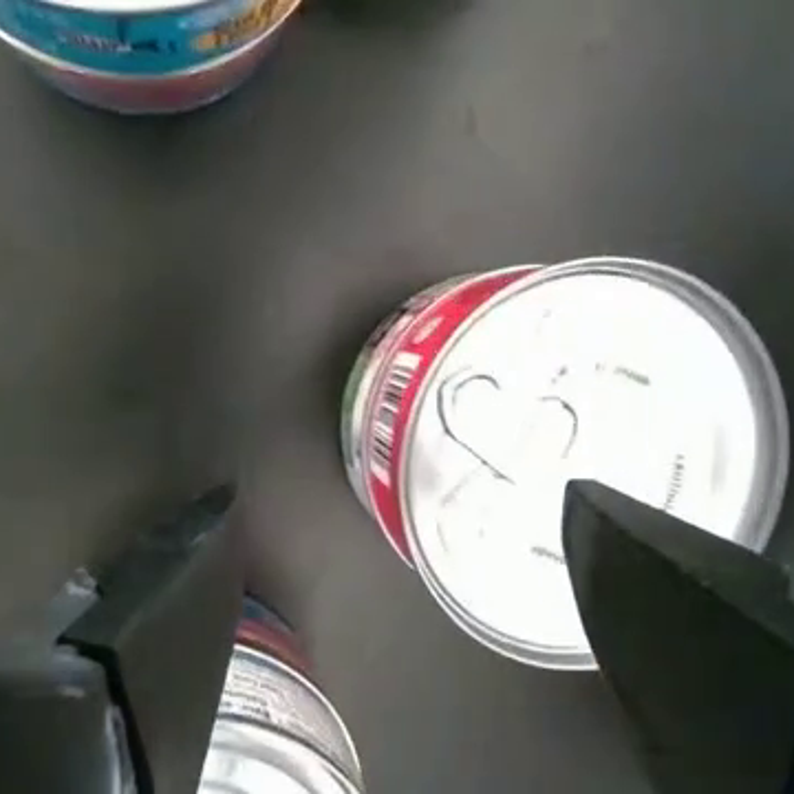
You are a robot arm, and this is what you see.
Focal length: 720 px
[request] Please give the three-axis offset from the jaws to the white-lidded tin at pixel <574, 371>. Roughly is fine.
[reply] 4cm to the right, 1cm up and 4cm forward to reach the white-lidded tin at pixel <574, 371>.
